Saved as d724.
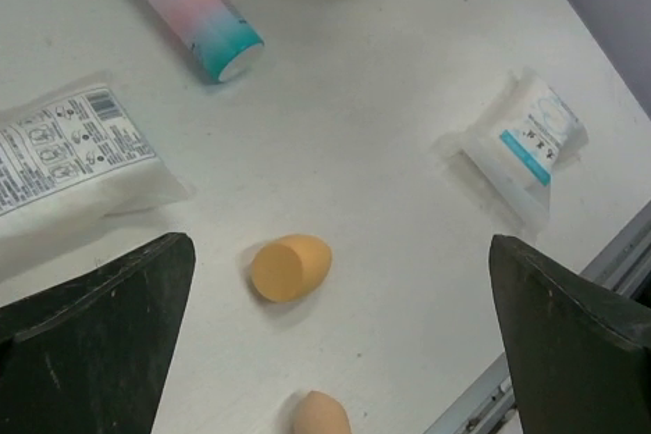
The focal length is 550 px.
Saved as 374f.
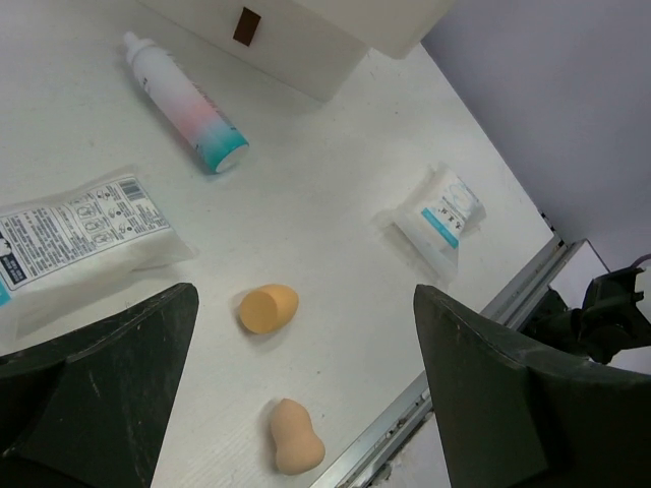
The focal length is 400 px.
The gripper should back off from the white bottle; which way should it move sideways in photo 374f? Right
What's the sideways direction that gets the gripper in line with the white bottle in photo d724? Left
